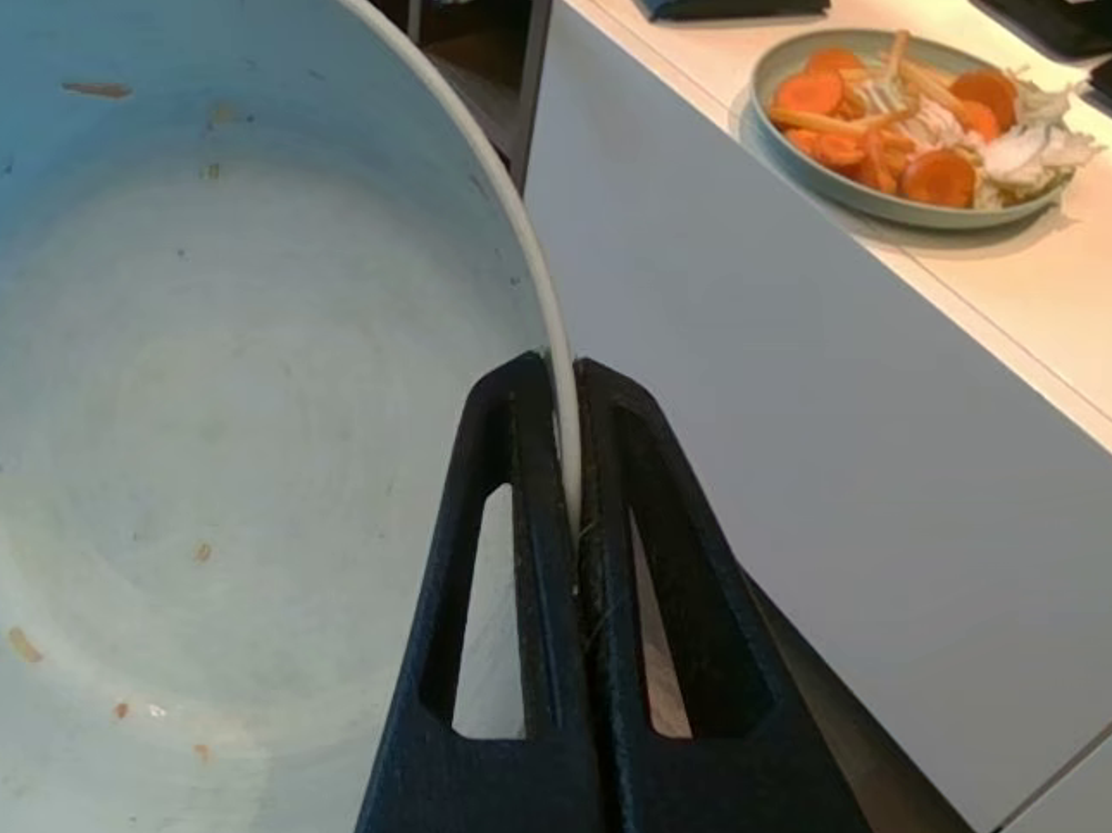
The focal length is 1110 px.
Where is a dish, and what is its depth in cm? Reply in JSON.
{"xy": [976, 157], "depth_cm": 65.0}
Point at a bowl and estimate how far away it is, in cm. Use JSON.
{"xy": [785, 59], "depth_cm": 71.9}
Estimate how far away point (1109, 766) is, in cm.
61.4
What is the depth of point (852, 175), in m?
0.651
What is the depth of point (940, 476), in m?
0.646
